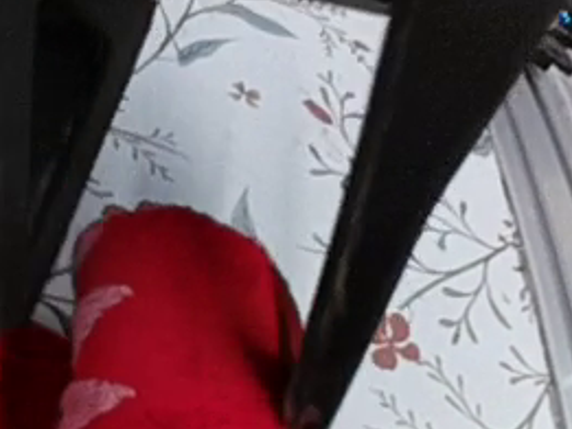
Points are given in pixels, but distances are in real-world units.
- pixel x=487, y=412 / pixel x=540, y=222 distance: 10.1 cm
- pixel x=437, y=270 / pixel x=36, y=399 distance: 12.5 cm
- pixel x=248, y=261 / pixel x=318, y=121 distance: 11.8 cm
